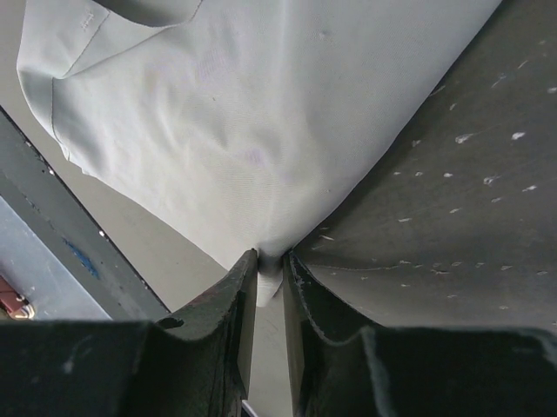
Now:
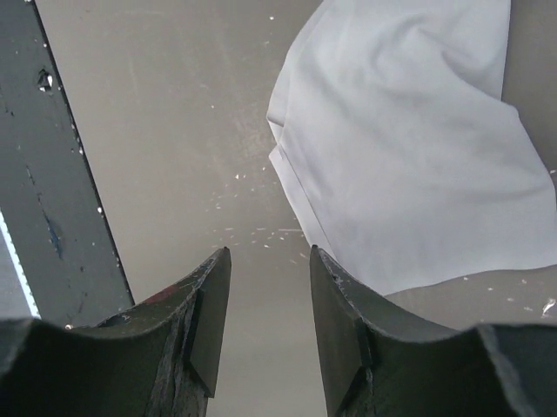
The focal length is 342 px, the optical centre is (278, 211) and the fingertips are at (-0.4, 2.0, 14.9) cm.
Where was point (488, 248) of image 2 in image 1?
out of view
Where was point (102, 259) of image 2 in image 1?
[130, 280]
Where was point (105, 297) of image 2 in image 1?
[149, 312]
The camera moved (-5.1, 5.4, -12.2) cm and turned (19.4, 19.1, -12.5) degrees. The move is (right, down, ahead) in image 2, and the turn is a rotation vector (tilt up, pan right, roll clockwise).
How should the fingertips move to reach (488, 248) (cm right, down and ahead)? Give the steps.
Same point in image 1: out of view, so can't triangulate
Estimated depth ≈ 21.3 cm
Right of the camera ≈ 13.3 cm
Down from the camera ≈ 2.4 cm
Offset = (right, down, depth) − fingertips = (13.3, 2.4, 21.3) − (-0.4, 2.0, 14.9) = (13.7, 0.4, 6.4) cm
Between the fingers? no
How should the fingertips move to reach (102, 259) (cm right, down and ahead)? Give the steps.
Same point in image 1: (130, 280)
Lens distortion: small
Corrected for the turn = (130, 280) rotated by (-19.4, -19.1, 12.5) degrees = (-108, 388)
Disparity in x = -108 − 102 = -210 px
Pixels from centre = -108 − 278 = -386 px
Depth = (focal length × move right − pixels from centre × move ahead) ÷ disparity = (342 × (-5.1) − (-386) × (-12.2)) ÷ (-210) = (-1744.2 − 4709.2) ÷ (-210) = -6453.4 ÷ (-210) = 30.7 cm
Right of the camera ≈ -16.0 cm
Down from the camera ≈ 4.3 cm
Offset = (right, down, depth) − fingertips = (-16.0, 4.3, 30.7) − (-0.4, 2.0, 14.9) = (-15.6, 2.3, 15.8) cm
Between the fingers? no
